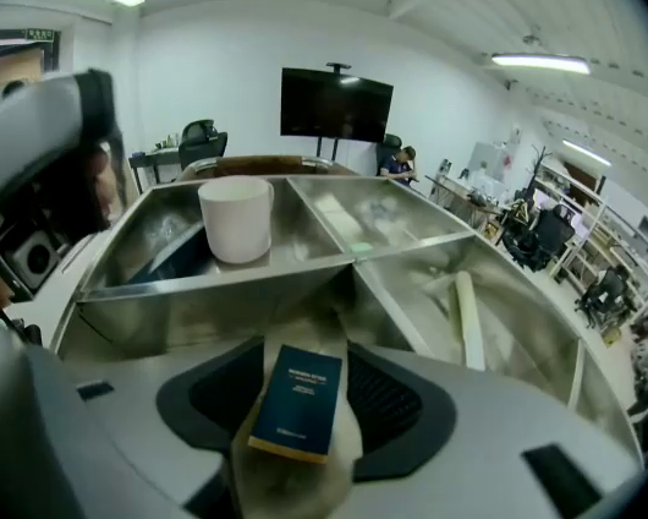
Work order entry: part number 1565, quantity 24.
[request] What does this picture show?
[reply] A wide-angle view from a gripper holding a small dark blue book in front of a divided metal tray with a white mug in it, in a white-walled workspace with a screen and chairs.
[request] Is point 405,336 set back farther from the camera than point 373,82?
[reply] No
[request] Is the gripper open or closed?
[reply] It's hard to tell from this view whether the gripper is open or closed.
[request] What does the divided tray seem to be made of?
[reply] It seems to be made of shiny metal.
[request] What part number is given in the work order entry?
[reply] Part number 1565
